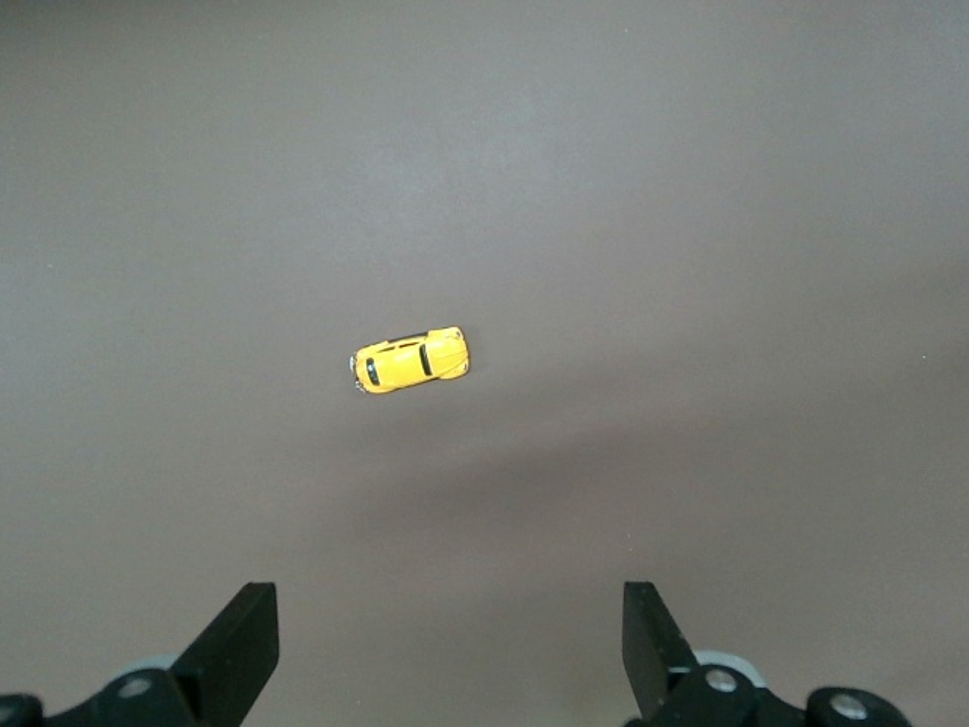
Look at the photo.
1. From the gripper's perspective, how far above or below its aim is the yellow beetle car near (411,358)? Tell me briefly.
Move 40mm up.
